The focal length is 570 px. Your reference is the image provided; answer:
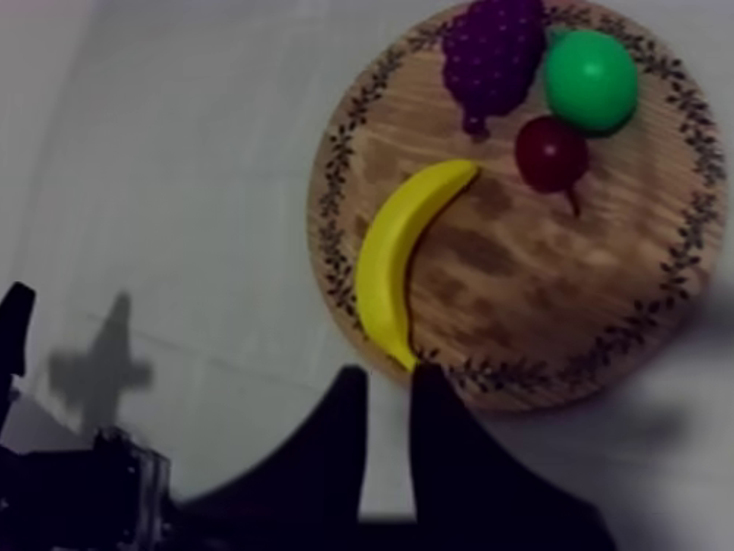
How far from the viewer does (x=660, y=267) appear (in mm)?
317

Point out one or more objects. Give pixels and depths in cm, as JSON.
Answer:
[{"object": "cloth", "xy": [122, 176], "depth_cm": 61.5}, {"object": "banana", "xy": [393, 249], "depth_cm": 38.1}]

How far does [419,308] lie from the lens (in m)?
0.399

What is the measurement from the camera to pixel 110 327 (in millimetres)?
573

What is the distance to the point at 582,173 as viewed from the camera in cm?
34.6

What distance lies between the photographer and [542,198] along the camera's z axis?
37.1cm

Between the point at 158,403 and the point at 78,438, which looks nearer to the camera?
the point at 158,403

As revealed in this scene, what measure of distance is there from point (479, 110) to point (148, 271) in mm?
367

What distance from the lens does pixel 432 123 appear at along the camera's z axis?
1.383 ft

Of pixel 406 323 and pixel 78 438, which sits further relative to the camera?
pixel 78 438

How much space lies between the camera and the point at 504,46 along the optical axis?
35.2 centimetres

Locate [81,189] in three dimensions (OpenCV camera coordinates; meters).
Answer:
(-0.367, -0.109, 0.658)

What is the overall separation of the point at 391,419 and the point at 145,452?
0.263 meters

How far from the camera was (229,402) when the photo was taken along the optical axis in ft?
1.545

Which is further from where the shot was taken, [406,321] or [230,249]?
[230,249]

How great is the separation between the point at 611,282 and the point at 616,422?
0.292ft

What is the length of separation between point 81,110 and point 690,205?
747mm

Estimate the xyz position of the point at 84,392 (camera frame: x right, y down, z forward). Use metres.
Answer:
(-0.322, 0.130, 0.580)
